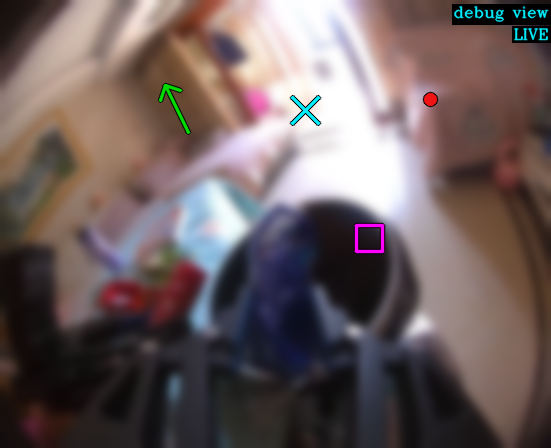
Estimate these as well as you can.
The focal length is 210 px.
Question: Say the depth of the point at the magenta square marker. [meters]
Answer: 0.212

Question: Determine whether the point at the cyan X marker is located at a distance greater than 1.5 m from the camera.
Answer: Yes

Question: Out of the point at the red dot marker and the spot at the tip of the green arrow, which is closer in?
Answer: point at the red dot marker

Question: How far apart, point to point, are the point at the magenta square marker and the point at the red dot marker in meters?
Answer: 0.848

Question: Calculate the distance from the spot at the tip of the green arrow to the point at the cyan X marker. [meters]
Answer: 2.235

